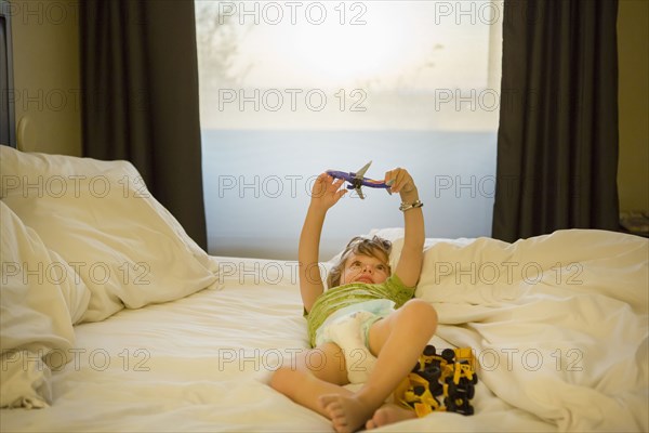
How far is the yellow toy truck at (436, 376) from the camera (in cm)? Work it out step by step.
Edge pixels: (396, 389), (475, 389)
Real span: about 16.1 cm
Span in the image = 475 - 396 = 79 px
Focal length: about 690 px
Depth = focal length * real span / span in the image = 690 * 16.1 / 79 = 140.6 cm
